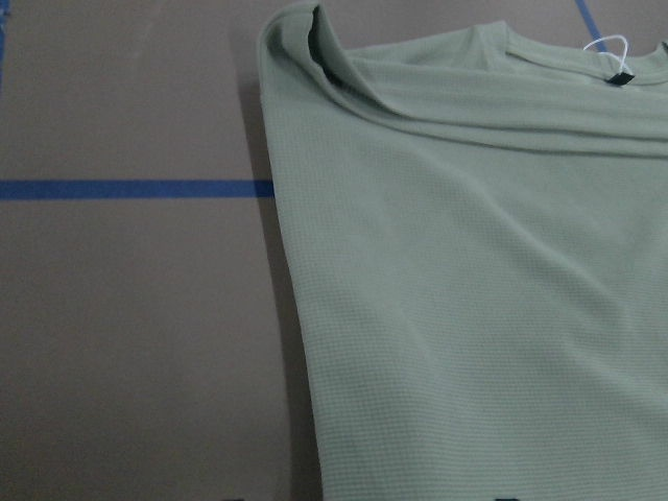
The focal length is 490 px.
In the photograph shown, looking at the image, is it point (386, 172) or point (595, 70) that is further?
point (595, 70)

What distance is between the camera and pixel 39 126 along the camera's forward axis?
226 mm

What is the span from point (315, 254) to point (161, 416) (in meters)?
0.098

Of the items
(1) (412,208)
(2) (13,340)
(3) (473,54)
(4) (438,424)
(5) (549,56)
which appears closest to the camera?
(2) (13,340)

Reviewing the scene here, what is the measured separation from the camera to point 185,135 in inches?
9.66

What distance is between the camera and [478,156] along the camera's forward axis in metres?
0.292

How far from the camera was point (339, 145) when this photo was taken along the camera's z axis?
0.266 m

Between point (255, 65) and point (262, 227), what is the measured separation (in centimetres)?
10.0

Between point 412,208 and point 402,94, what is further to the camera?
point 402,94

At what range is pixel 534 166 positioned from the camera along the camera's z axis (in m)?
0.302

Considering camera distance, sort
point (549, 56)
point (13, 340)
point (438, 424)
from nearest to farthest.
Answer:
point (13, 340)
point (438, 424)
point (549, 56)

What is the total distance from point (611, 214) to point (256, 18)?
24.8 centimetres

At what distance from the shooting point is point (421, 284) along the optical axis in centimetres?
24.7

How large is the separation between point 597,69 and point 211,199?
30.2cm

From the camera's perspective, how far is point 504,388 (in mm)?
240

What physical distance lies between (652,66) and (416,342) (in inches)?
12.72

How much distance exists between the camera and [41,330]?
195 millimetres

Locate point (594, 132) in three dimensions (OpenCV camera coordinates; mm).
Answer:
(176, -82, 328)

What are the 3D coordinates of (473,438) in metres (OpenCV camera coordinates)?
(0.064, 0.086, 0.225)

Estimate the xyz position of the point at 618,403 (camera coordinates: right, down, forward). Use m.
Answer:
(0.149, 0.079, 0.254)

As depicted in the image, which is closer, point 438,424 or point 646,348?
point 438,424

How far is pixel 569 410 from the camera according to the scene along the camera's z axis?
0.245 metres

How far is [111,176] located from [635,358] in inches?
11.42
